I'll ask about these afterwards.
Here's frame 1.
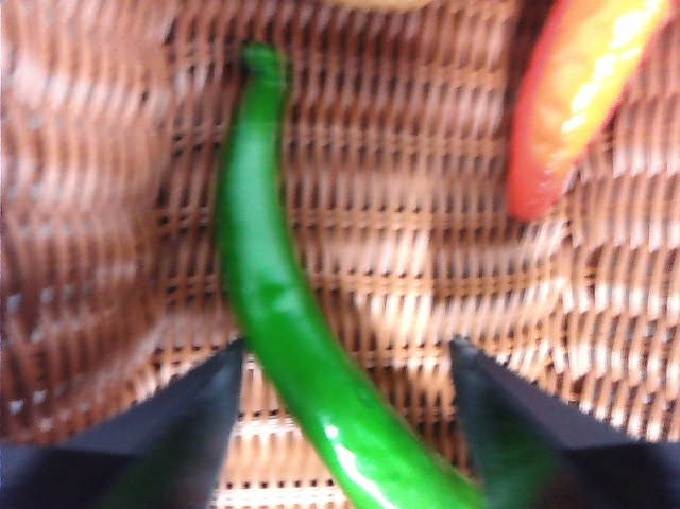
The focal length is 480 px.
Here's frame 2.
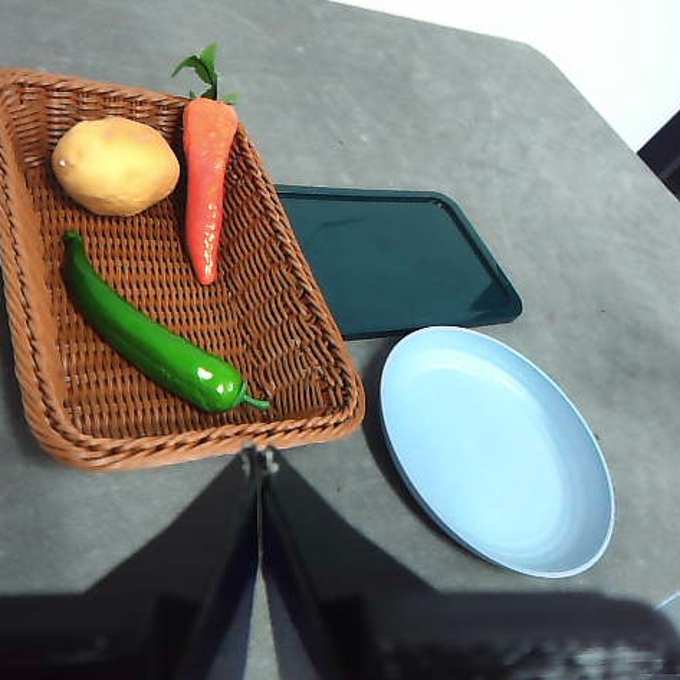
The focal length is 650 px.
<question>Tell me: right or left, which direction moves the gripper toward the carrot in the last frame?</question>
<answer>left</answer>
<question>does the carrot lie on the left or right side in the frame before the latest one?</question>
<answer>right</answer>
